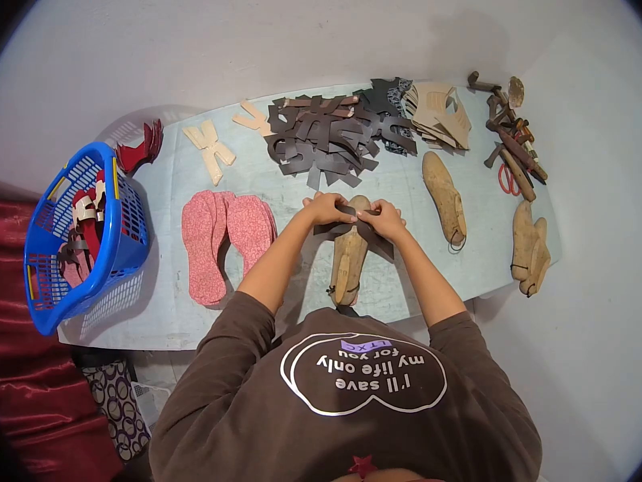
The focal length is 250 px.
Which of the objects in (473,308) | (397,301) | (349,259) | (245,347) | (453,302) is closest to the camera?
(245,347)

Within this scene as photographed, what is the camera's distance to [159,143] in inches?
23.84

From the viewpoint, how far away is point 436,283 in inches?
14.83

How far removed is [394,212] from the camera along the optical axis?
0.506m

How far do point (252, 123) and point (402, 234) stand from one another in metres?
0.508

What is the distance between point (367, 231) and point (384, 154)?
0.232 metres

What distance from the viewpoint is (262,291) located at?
362 mm

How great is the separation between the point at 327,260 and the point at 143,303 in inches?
21.10

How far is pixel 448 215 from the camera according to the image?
550 millimetres

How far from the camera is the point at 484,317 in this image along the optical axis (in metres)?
1.129

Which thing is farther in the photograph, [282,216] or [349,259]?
[282,216]

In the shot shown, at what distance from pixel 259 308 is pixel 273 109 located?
1.859 feet

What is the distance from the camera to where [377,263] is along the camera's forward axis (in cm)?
57.2

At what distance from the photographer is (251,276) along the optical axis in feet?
1.229

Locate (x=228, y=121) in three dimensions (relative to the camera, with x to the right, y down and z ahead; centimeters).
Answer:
(-27.4, -34.6, 62.8)

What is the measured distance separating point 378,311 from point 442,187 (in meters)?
0.338

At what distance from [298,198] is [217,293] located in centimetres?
29.4

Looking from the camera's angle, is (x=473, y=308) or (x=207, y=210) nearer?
(x=207, y=210)

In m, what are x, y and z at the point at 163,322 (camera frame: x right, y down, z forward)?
(-0.427, 0.217, 0.541)

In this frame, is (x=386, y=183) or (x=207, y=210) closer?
(x=207, y=210)

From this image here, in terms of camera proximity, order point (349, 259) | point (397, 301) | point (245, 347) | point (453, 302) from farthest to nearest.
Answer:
point (397, 301) > point (349, 259) > point (453, 302) > point (245, 347)

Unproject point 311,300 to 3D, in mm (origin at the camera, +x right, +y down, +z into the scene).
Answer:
(-22, 138, 563)

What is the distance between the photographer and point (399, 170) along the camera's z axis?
1.990 ft
